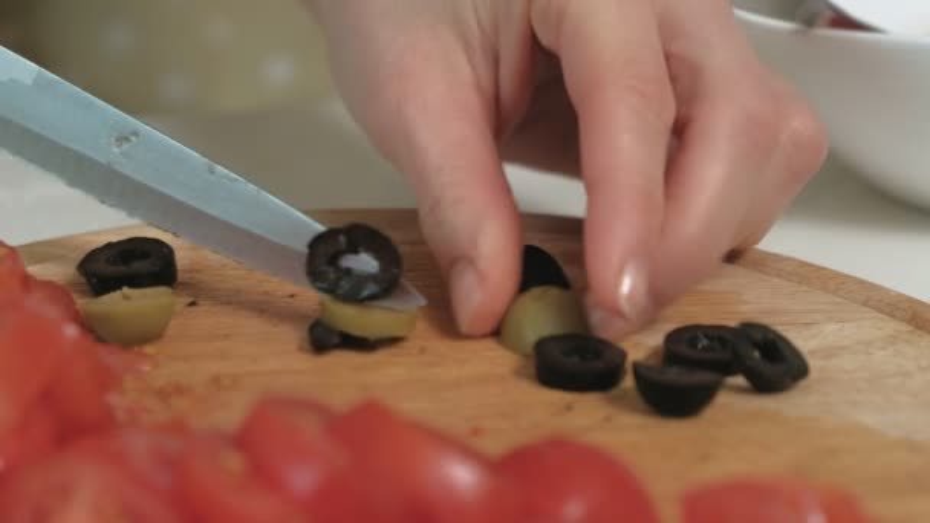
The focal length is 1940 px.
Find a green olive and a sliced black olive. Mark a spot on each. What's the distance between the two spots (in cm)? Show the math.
Green olive: at (366, 318), depth ≈ 32.1 cm
Sliced black olive: at (129, 265), depth ≈ 34.1 cm
Gap across the image ≈ 4.4 cm
Depth gap = 34.1 - 32.1 = 2.0 cm
Straight-line distance = √(gap across the image² + depth gap²) = √(4.4² + 2.0²) = 4.8 cm
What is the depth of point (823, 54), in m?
0.396
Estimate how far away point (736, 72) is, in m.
0.342
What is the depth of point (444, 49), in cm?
34.4
